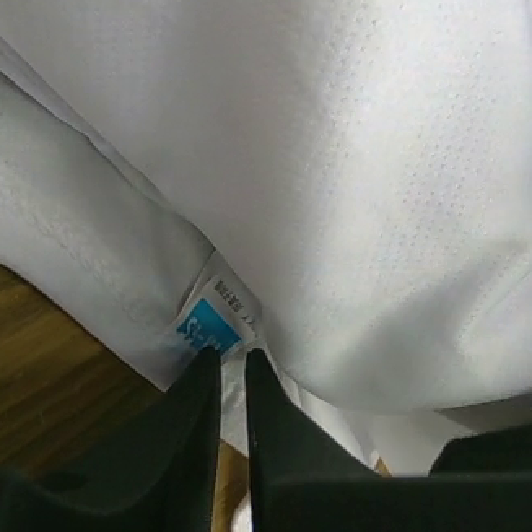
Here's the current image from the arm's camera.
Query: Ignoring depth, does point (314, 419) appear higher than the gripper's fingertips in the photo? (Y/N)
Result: N.
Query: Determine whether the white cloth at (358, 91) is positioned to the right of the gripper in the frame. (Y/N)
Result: Y.
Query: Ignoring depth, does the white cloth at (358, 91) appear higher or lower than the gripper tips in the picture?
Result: Higher.
